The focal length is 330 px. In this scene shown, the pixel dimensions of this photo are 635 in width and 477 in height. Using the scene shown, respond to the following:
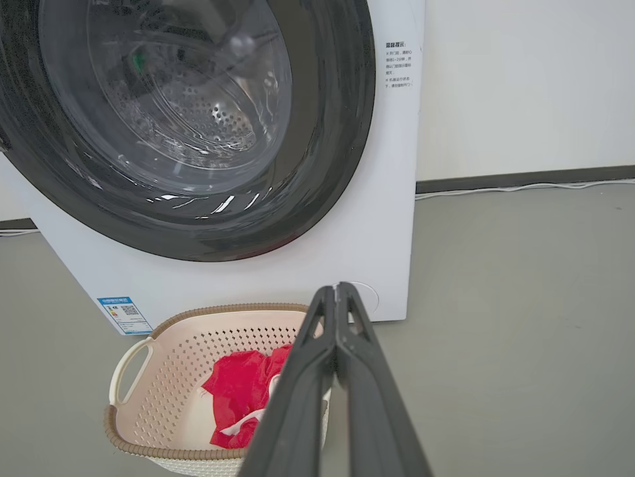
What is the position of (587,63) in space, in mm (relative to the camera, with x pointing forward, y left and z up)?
(847, -713, 464)

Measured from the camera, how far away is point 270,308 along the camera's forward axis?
1.809 ft

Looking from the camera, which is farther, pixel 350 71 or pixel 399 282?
pixel 399 282

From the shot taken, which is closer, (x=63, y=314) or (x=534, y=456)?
(x=534, y=456)

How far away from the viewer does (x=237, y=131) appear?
19.59 inches

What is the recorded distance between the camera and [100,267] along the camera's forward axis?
0.59 metres

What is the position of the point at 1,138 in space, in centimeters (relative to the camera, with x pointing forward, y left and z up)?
(44.4, 41.7, 13.2)

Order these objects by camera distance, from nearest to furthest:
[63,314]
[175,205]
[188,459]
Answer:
[188,459]
[175,205]
[63,314]

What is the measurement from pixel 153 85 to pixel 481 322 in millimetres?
696

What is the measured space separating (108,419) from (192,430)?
0.491 feet

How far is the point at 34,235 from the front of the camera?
124.4cm

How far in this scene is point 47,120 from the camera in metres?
0.46

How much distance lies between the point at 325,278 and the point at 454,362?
0.29m

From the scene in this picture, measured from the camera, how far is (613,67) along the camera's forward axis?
2.800 ft

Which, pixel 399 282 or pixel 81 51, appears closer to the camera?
pixel 81 51

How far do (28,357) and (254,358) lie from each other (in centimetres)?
57.0

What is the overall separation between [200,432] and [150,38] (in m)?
0.57

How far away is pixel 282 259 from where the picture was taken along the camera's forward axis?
59.4 cm

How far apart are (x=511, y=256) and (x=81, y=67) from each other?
89.9cm

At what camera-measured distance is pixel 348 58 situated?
39.5 centimetres

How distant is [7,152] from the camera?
45.6cm

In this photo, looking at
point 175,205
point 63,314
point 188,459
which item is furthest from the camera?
point 63,314

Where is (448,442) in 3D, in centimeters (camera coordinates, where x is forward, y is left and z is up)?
(45.9, -19.8, -30.6)
